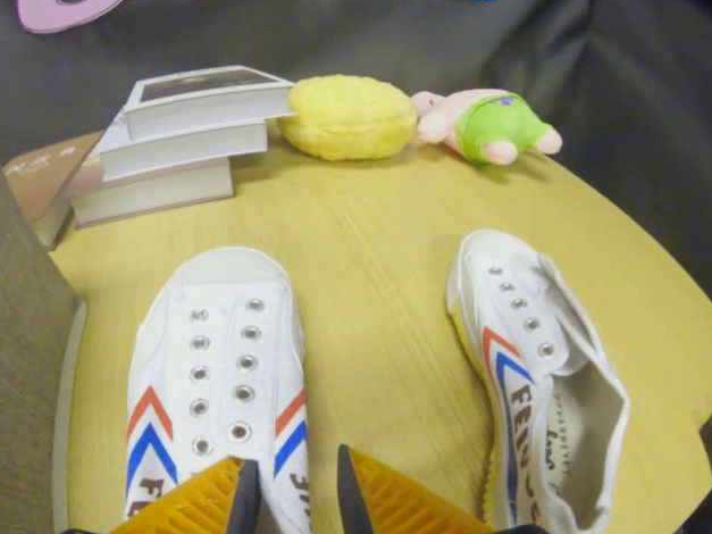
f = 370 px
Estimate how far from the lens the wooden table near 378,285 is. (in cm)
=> 28.6 centimetres
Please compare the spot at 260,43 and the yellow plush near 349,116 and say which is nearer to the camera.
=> the yellow plush near 349,116
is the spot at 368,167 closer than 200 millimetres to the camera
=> no
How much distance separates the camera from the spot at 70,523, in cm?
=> 10.5 centimetres
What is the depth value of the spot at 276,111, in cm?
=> 36.0 centimetres
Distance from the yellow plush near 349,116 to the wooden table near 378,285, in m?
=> 0.249 metres
